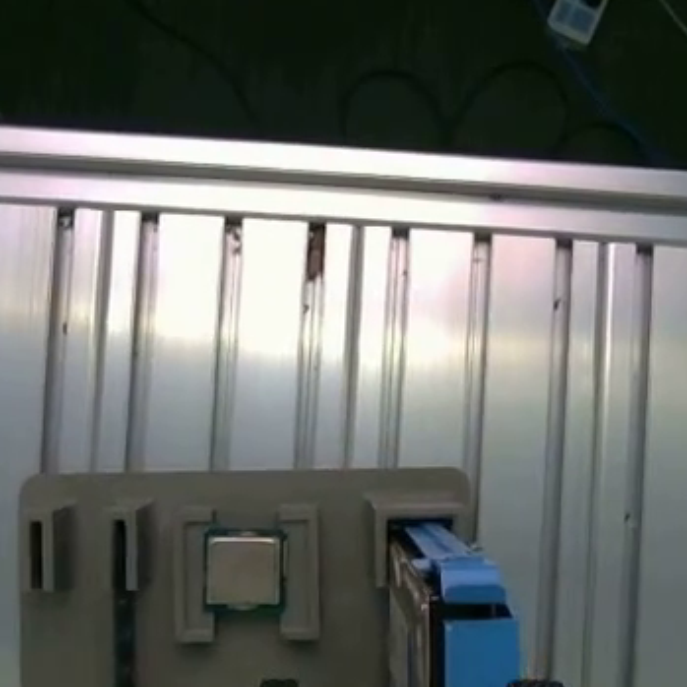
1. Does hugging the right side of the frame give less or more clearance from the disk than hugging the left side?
less
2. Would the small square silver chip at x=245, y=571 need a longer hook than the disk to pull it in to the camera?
yes
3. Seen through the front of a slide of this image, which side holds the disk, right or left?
right
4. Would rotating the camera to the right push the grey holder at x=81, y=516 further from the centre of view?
yes
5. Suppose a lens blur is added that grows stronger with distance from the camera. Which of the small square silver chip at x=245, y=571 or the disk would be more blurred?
the small square silver chip
